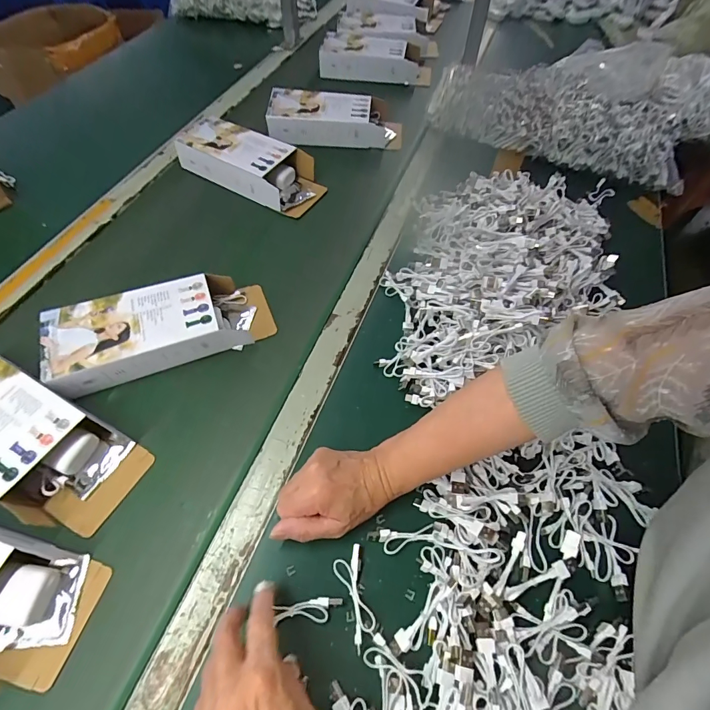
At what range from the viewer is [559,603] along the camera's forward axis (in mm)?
344

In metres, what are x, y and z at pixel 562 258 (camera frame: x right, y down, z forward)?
(0.290, -0.134, 0.537)

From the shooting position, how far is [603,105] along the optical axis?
64.1 cm

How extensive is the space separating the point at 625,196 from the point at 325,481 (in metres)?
0.72

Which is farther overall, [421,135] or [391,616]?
[421,135]

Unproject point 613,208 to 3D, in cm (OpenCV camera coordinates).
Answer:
(44.6, -25.3, 66.5)

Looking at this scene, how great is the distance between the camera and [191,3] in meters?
1.02

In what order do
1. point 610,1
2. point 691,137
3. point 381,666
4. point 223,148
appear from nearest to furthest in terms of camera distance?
point 381,666 → point 223,148 → point 691,137 → point 610,1

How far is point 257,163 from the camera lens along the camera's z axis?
61.5cm

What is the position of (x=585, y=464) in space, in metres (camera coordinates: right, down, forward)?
(0.243, 0.115, 0.405)

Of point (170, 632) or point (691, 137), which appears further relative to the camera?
point (691, 137)

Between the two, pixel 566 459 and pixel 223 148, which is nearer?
pixel 566 459

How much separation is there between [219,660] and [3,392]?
350 millimetres

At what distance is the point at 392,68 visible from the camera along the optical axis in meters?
0.83

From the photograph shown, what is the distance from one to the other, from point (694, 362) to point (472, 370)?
226mm

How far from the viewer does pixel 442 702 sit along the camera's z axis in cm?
29.7

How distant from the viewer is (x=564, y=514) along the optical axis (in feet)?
1.27

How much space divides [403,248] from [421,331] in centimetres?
14.9

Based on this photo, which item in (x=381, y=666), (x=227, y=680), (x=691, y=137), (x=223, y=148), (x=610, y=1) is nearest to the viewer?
(x=227, y=680)

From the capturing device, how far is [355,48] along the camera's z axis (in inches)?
33.32

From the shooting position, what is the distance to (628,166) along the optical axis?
2.152ft

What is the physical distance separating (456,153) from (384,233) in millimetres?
248

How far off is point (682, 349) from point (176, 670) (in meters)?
0.44
